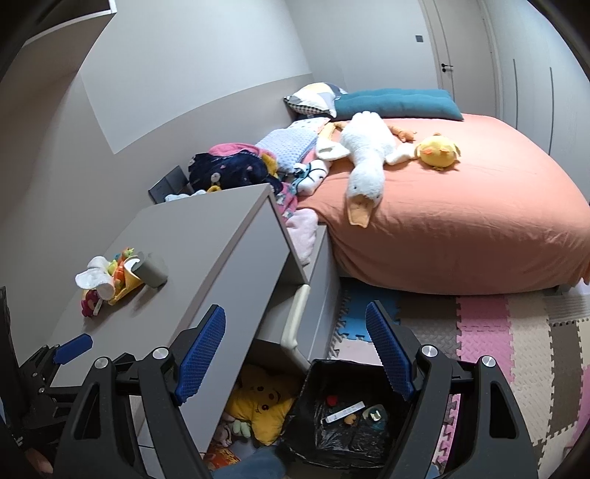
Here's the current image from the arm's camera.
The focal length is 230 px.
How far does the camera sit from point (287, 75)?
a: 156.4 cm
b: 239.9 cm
a
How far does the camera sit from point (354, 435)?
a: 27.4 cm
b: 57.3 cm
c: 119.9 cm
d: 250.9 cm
b
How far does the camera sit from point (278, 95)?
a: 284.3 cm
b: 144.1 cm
b
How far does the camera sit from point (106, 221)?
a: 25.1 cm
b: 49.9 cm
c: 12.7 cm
b
